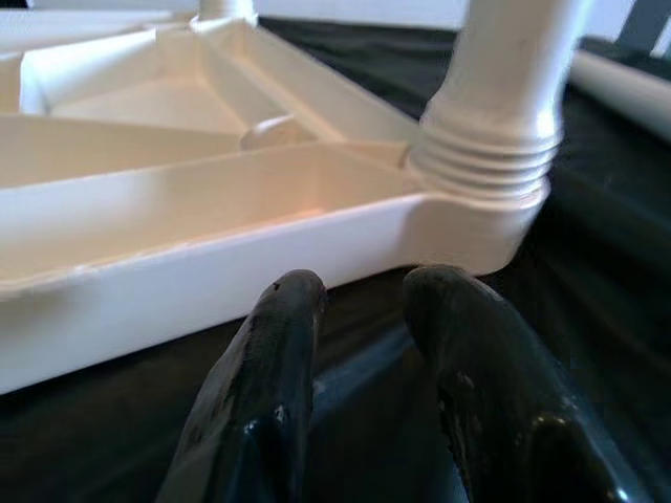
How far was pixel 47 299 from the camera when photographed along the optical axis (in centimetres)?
11.1

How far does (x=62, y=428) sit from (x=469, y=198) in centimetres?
15.1

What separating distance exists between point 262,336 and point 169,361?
85 millimetres

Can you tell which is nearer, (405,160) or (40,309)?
(40,309)

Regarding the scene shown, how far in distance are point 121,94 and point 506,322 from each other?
30.6cm

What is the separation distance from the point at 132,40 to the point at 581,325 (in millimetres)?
319

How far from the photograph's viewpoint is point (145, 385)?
0.431ft

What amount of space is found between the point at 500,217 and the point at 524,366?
110mm

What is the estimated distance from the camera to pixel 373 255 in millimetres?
164

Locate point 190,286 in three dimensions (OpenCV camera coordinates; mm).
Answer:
(-45, 12, 131)

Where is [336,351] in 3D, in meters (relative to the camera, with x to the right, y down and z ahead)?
(0.000, 0.036, 0.145)

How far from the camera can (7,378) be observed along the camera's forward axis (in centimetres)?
12.0

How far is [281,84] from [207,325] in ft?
0.653

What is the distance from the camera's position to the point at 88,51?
27.4cm

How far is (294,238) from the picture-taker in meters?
0.138

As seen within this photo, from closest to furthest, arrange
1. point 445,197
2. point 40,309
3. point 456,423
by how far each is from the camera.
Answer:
point 456,423, point 40,309, point 445,197

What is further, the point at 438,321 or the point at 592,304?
the point at 592,304

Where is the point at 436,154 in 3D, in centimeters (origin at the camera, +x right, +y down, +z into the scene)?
(3.9, -3.5, 16.3)

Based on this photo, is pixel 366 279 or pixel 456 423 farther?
pixel 366 279

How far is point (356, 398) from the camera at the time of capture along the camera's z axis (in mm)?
129

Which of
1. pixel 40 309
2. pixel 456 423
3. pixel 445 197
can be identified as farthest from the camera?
pixel 445 197

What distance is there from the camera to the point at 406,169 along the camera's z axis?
6.85 inches

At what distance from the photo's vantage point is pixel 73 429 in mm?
119
